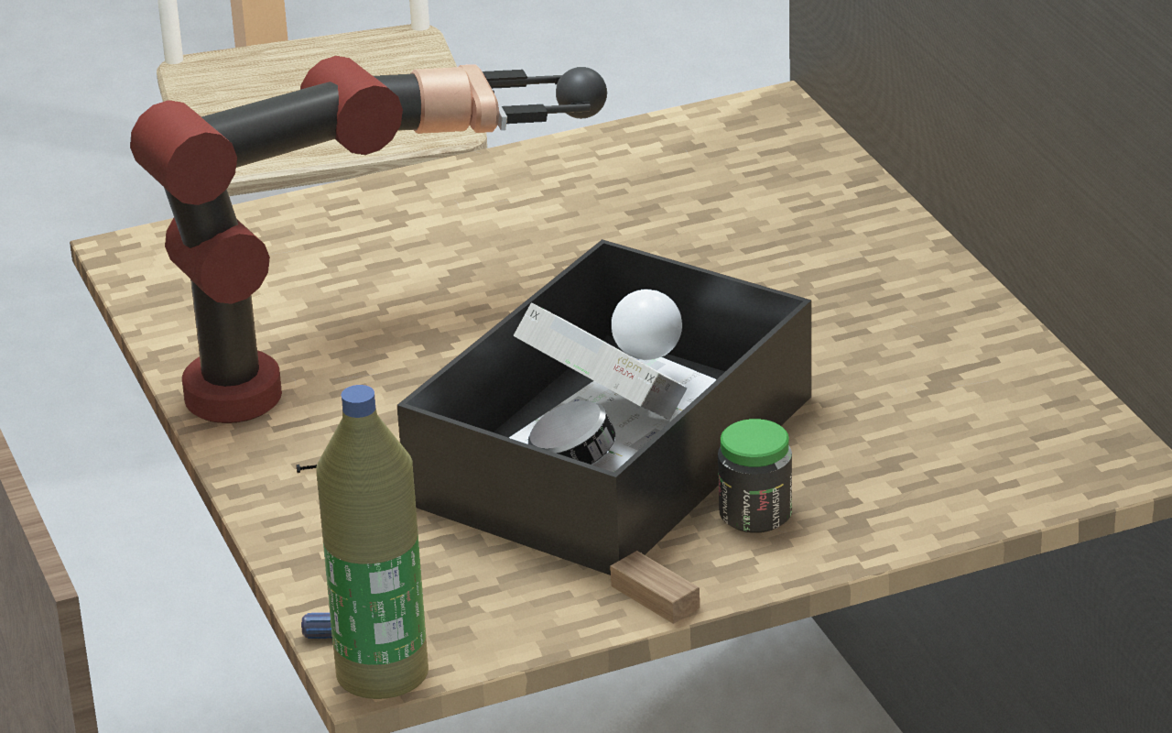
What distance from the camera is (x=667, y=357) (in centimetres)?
357.0

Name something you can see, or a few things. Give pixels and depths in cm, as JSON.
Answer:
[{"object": "box", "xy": [600, 362], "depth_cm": 333.4}, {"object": "block", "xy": [655, 586], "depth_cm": 317.5}]

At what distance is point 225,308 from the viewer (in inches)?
135.61

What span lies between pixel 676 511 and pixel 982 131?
63.3cm

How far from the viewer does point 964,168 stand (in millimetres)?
3704

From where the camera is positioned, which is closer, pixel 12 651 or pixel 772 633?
pixel 12 651

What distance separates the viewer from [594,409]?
331.2 centimetres

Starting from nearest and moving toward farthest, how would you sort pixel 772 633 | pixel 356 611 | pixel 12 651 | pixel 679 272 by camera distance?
pixel 356 611 < pixel 12 651 < pixel 679 272 < pixel 772 633

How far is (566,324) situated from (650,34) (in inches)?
107.99

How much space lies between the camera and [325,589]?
323.6cm

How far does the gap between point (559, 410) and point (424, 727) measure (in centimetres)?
109.7

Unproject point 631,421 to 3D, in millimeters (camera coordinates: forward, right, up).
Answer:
(3396, 47, -56)

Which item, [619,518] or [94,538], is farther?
[94,538]

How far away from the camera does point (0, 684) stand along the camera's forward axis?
11.203 ft

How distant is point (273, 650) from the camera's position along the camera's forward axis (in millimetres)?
4486

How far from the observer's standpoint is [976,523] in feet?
10.79

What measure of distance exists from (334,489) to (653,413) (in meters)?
0.53

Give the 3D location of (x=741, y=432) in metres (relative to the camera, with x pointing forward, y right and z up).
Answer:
(3.274, 0.154, -0.065)
